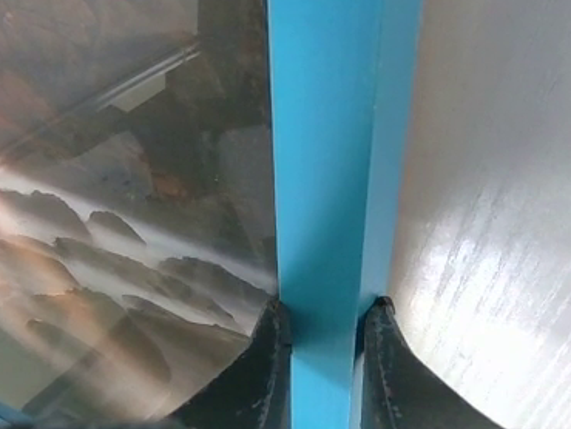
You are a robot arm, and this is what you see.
Find out if pixel x=337, y=289 is farther than 30 cm from the camera
(Y/N)
Answer: N
how much deeper in the frame is pixel x=127, y=148 than pixel x=354, y=170
Give it in cm.
Answer: 6
Is pixel x=227, y=289 set back farther from the camera than pixel x=437, y=87? (Y/N)
Answer: Y
Quick one: depth of pixel x=229, y=71 (cm)?
Answer: 14
